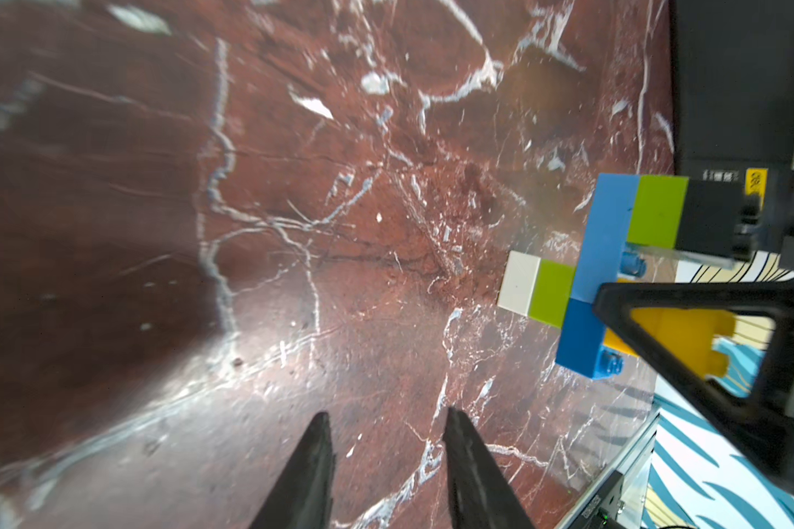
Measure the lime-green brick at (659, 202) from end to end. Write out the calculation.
Physical size ≈ 3.2 cm
Opposite edges: (650, 245), (665, 176)
Apparent size = sqrt((665 - 650)^2 + (245 - 176)^2) = 71 px
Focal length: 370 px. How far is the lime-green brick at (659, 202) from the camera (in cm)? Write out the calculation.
Distance = focal length * physical size / apparent size = 370 * 3.2 / 71 = 16.7 cm
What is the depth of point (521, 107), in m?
0.206
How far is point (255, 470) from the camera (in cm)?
12.6
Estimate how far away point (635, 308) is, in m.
0.167
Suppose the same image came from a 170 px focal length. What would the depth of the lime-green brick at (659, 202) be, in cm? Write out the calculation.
Distance = focal length * physical size / apparent size = 170 * 3.2 / 71 = 7.7 cm
